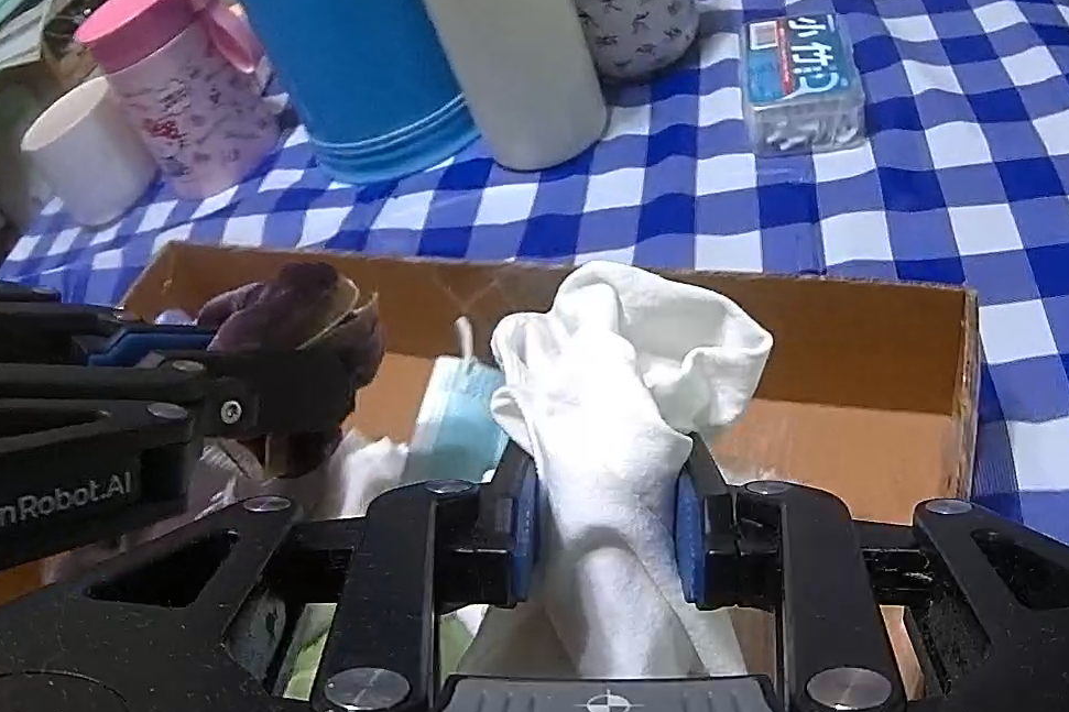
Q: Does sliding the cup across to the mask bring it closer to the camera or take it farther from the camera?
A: Closer
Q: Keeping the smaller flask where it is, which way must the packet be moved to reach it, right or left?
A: Left
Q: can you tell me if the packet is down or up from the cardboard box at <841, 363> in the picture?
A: Up
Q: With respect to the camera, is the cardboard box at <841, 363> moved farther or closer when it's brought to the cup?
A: Farther
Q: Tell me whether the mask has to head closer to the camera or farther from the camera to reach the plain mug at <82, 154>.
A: Farther
